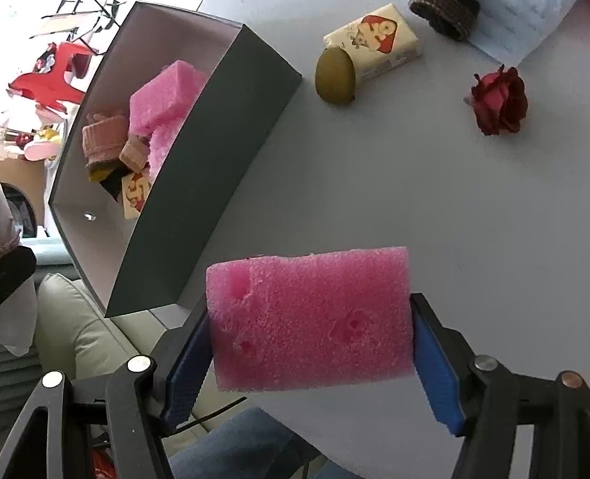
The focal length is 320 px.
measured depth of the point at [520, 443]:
17 cm.
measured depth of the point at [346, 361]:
10 cm.
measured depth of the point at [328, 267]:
10 cm.
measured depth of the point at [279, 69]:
22 cm.
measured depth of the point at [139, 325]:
74 cm.
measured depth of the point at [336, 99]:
22 cm.
